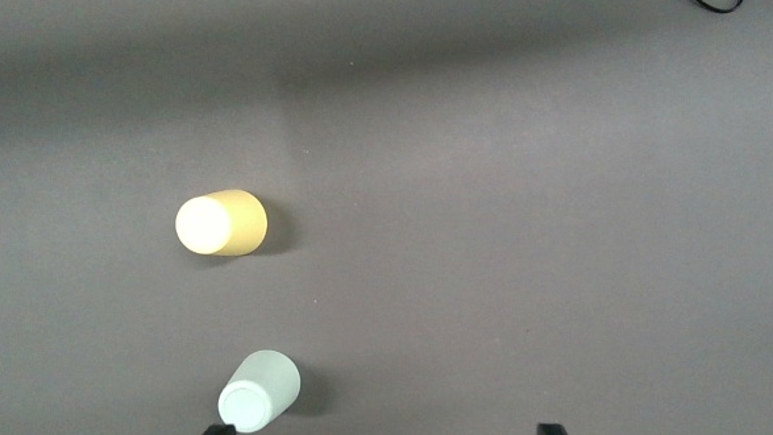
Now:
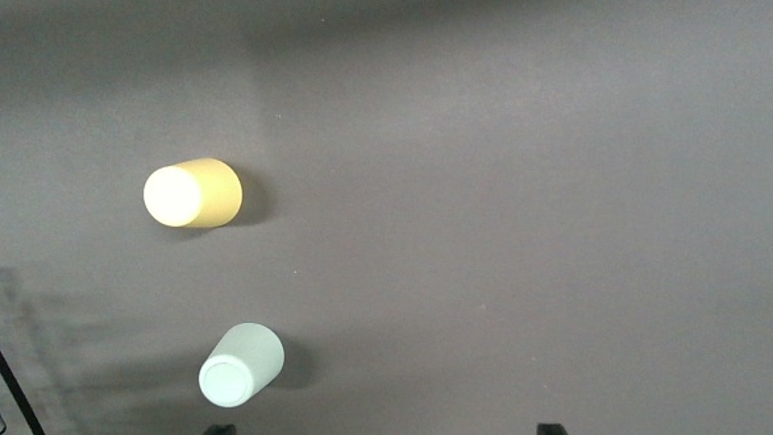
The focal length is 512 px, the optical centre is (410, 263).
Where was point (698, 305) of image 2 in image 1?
[709, 343]
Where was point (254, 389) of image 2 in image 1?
[272, 415]
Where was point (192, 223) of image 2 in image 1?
[220, 251]
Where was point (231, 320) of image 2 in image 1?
[250, 347]
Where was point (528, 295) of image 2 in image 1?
[542, 330]
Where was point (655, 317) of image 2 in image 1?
[666, 354]
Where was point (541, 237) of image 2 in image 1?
[556, 273]
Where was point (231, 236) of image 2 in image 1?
[254, 265]
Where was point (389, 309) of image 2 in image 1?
[405, 339]
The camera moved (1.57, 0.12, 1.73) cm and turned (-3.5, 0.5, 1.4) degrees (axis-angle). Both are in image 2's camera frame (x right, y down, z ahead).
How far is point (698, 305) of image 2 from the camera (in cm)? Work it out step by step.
In image 1: (709, 343)
Lens distortion: small
Without the rotation = (709, 343) rotated by (3.5, -0.5, -1.4) degrees = (702, 304)
Disparity in x = 702 - 698 = 4 px, too small to triangulate
Depth by eye ~ 58.5 cm
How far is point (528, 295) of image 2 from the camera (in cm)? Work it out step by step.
In image 1: (542, 330)
Lens distortion: small
Without the rotation = (542, 330) rotated by (3.5, -0.5, -1.4) degrees = (538, 295)
Disparity in x = 538 - 528 = 10 px
Pixels from centre = 538 - 410 = 128 px
Depth = (focal length * move right - pixels from centre * move ahead) / disparity = (512 * 1.57 - 128 * 1.73) / 10 = (803.84 - 221.44) / 10 = 582.4 / 10 = 58.2 cm
